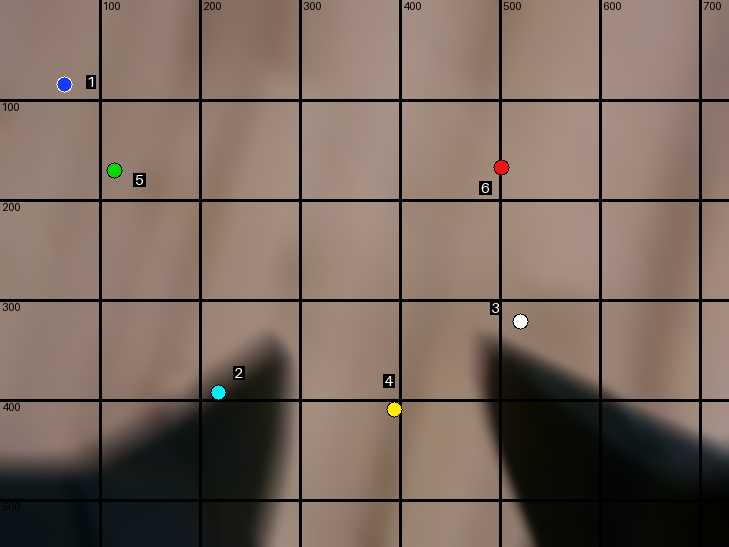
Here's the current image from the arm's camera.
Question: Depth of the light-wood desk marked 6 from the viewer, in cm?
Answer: 28.5

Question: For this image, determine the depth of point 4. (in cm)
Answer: 28.5

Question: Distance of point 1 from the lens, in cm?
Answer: 27.9

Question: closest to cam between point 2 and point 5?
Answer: point 2

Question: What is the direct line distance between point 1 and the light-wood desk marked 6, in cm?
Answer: 25.7

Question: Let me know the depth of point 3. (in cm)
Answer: 28.6

